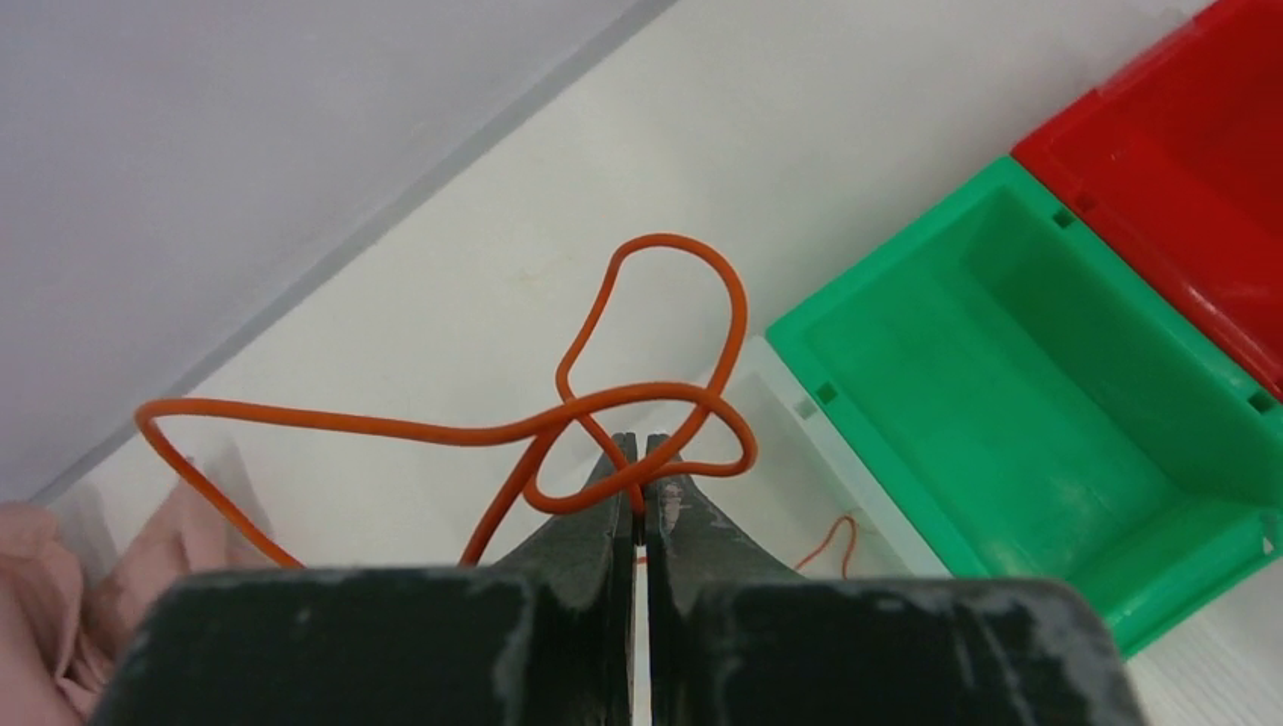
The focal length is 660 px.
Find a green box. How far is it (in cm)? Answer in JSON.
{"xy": [1062, 431], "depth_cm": 29.7}
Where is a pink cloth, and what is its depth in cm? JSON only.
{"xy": [68, 620], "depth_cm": 35.3}
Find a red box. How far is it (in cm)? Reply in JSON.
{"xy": [1156, 155], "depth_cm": 31.6}
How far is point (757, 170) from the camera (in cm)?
36.3
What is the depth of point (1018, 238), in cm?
26.7
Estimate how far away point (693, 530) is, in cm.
9.0
